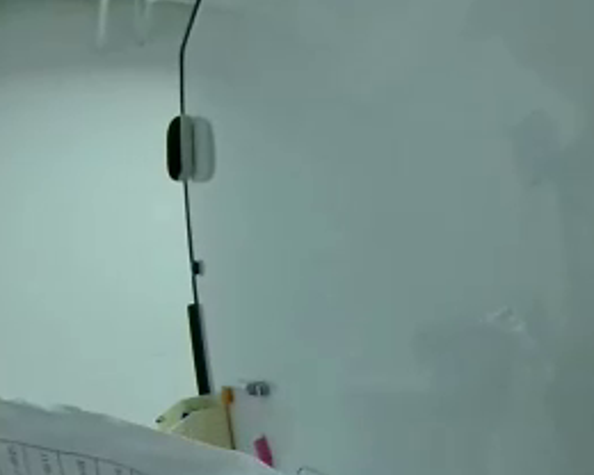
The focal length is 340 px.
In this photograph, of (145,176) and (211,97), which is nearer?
(211,97)

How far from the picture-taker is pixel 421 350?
0.511 feet

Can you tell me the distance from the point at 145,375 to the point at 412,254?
194.3 cm

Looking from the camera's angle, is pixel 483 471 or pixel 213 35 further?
pixel 213 35

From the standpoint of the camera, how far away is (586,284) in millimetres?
94

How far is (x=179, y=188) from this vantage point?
81.44 inches

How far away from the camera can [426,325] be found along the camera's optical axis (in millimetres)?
155

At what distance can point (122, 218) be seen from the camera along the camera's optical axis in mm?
1881

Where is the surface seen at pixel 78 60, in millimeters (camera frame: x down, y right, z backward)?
(-1186, -1357, -1962)

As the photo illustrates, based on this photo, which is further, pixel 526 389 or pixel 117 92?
pixel 117 92

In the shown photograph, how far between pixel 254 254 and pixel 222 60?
0.293 meters

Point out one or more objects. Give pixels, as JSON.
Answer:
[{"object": "printed sheet", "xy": [5, 469]}]

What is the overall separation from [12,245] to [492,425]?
2180 millimetres

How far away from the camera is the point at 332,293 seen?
0.749 ft

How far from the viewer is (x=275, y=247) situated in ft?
1.015

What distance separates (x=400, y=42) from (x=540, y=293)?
143 mm

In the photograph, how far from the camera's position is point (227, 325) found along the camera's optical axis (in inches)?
17.81

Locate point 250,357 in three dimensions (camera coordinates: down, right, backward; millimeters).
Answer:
(136, -55, -375)
